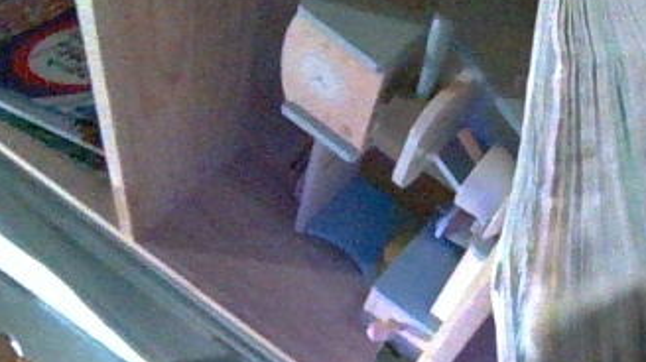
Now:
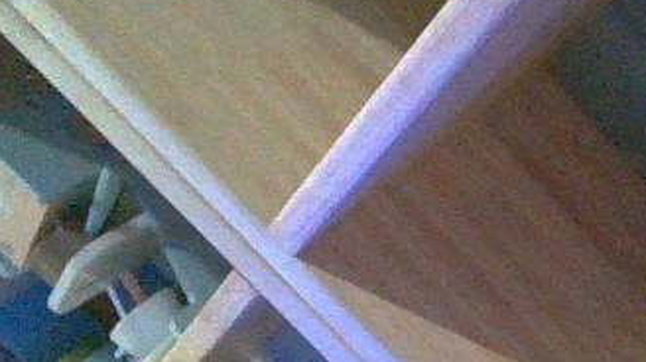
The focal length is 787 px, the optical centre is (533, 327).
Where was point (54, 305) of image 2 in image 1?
[399, 179]
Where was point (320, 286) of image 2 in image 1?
out of view
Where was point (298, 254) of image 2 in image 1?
out of view
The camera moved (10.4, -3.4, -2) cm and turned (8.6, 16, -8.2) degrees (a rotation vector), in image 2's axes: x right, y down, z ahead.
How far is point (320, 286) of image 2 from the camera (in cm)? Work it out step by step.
In image 1: out of view, so can't triangulate
Depth ≈ 36.2 cm
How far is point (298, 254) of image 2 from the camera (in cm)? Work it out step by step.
In image 1: out of view, so can't triangulate
Depth ≈ 36.0 cm
